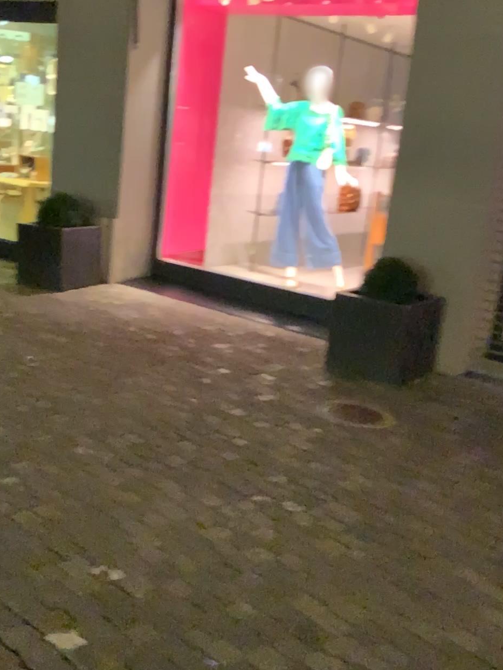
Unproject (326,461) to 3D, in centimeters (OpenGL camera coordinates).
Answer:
(33, -56, -381)

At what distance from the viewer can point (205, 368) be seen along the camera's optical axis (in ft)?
16.3

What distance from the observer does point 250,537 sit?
119 inches

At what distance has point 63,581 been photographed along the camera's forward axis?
2.63 meters

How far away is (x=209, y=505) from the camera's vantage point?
325cm

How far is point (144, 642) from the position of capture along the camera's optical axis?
7.84 ft

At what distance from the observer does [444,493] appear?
360cm

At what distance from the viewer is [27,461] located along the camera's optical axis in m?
3.49

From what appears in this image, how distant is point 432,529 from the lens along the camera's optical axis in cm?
325

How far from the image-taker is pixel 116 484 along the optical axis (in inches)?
132
